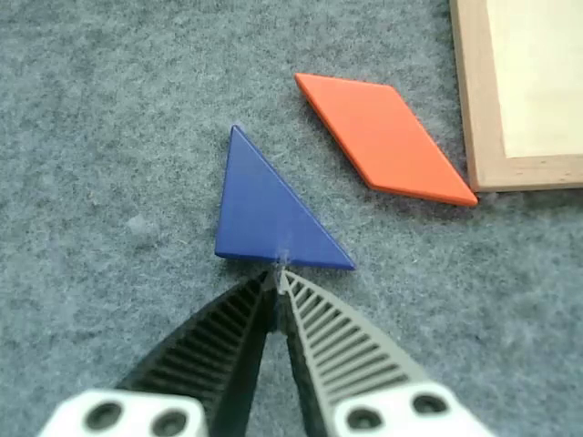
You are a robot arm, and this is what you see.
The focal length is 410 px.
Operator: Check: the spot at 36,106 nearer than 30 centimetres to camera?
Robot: yes
